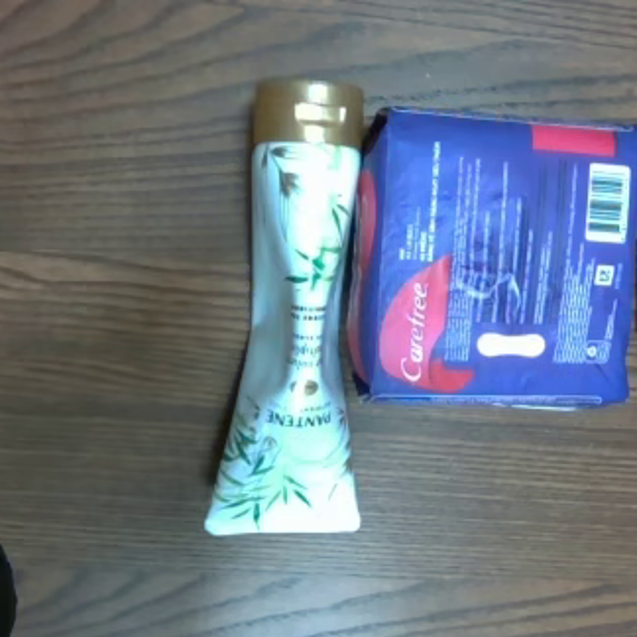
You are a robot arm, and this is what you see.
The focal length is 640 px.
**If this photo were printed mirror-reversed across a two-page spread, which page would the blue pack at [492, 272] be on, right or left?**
left

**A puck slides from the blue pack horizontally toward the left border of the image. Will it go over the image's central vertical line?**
yes

